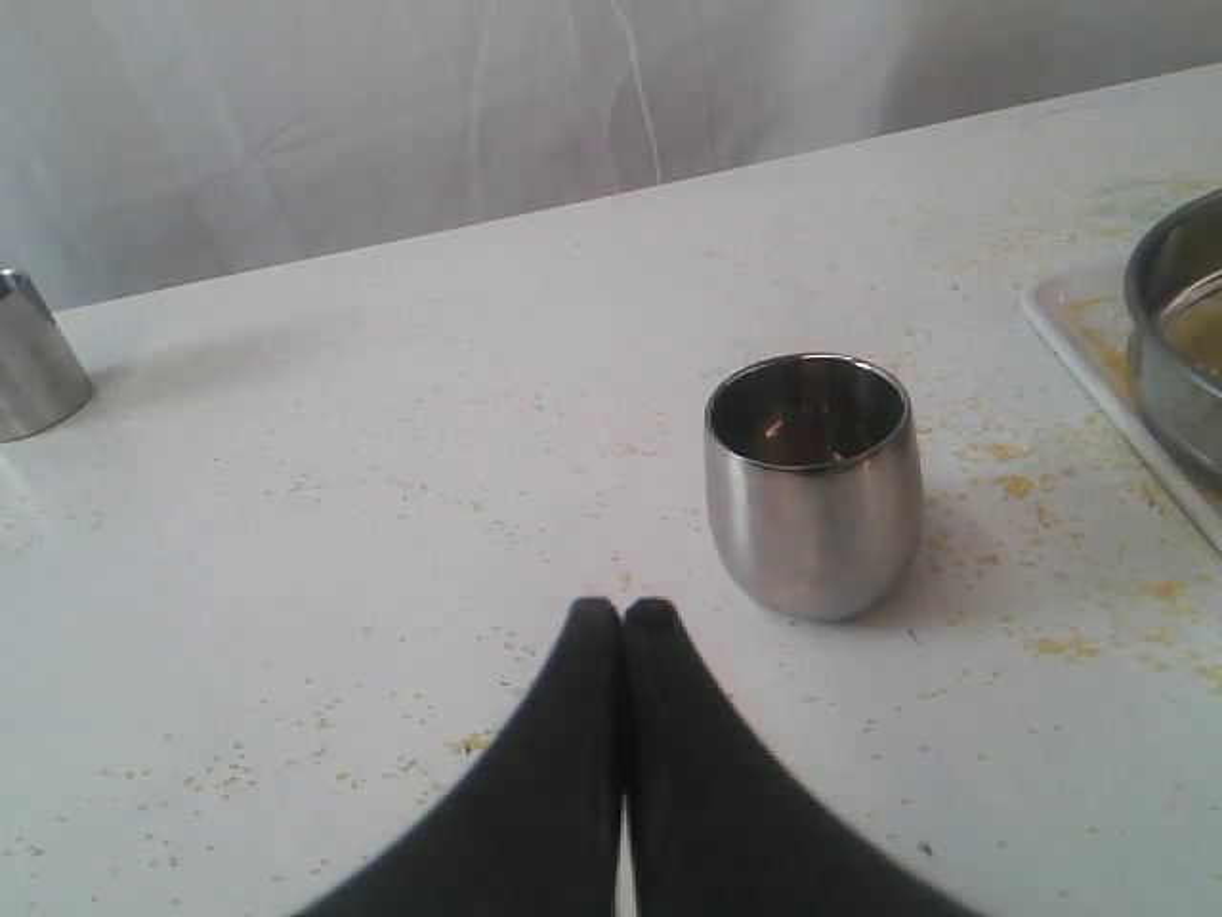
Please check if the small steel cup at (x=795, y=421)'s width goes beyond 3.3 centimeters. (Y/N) Y
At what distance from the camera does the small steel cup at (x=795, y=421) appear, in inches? 13.5 inches
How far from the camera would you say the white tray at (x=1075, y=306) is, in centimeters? 46.2 centimeters
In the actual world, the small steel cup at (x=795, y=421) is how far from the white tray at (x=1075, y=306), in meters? 0.207 meters
